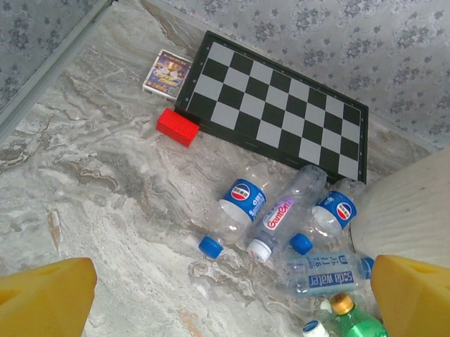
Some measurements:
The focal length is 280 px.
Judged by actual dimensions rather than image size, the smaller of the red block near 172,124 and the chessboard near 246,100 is the red block.
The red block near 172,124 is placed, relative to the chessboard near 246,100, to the left in this shot.
